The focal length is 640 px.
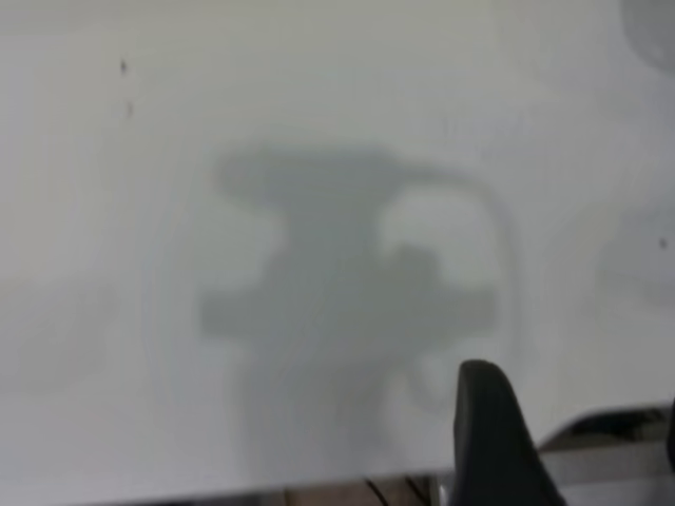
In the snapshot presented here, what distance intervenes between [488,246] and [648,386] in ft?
0.390

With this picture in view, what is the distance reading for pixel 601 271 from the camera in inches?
14.02

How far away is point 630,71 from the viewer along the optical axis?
34.6cm

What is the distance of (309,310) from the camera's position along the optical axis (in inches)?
14.05

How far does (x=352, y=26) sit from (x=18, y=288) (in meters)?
0.229

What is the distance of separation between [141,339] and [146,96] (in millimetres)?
132

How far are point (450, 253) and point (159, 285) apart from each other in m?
0.161

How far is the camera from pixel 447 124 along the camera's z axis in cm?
34.8

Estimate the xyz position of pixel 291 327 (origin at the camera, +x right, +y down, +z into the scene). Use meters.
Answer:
(-0.029, 0.037, 0.358)

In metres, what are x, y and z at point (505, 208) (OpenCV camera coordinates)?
(0.088, -0.029, 0.353)

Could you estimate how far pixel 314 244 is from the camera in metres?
0.354

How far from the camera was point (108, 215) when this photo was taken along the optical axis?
13.84 inches

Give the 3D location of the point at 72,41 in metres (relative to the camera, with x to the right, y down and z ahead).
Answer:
(-0.143, -0.116, 0.343)

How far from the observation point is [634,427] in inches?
15.25

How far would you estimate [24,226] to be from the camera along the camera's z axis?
0.352 metres

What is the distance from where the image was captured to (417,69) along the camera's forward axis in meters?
0.346

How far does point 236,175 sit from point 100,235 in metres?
0.081

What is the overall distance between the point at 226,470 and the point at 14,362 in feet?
0.430
